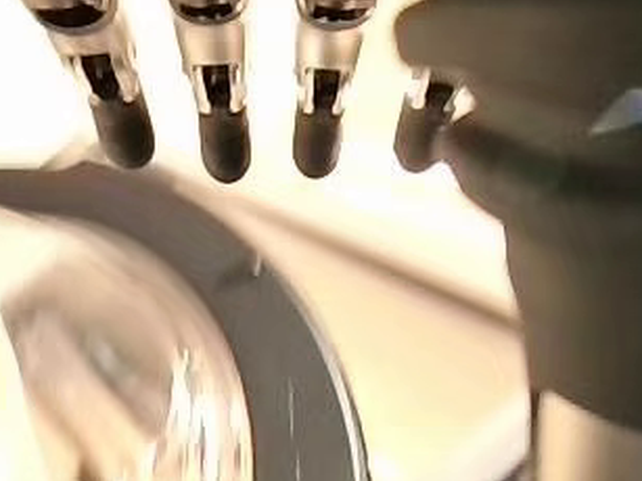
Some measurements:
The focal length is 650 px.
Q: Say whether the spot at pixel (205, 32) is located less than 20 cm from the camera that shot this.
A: Yes
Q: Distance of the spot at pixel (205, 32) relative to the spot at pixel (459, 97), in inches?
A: 2.2 in
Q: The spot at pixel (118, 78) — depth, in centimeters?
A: 14.9 cm
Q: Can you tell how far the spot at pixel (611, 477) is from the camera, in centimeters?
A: 7.7 cm
